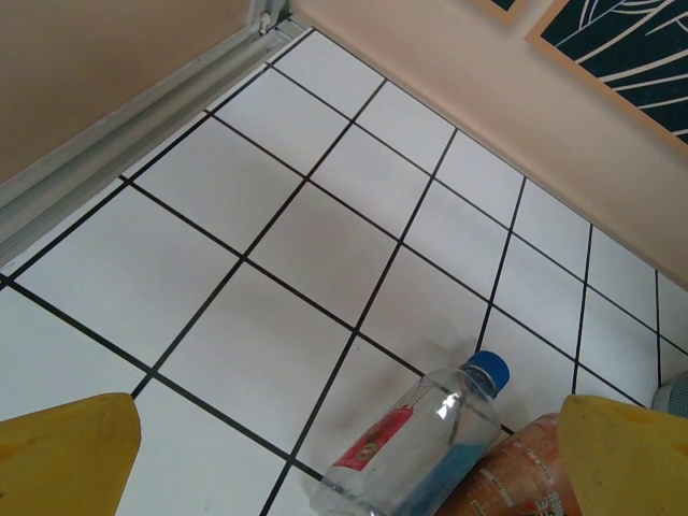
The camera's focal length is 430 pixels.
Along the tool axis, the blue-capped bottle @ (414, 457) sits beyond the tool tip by 10 centimetres.
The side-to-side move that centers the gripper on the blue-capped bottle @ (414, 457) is 4 centimetres to the right.
